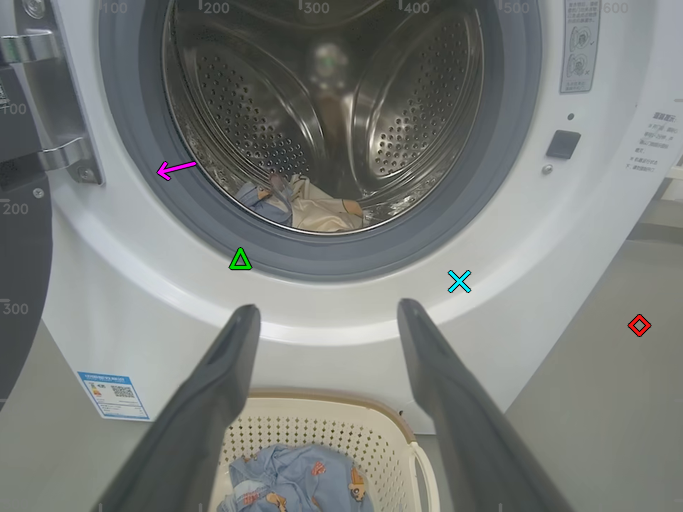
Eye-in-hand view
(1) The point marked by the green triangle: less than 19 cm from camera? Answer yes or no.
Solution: no
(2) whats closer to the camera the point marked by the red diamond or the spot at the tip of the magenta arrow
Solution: the spot at the tip of the magenta arrow
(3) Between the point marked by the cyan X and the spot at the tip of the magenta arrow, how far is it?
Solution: approx. 31.0 cm
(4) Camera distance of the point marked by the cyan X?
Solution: approx. 37.1 cm
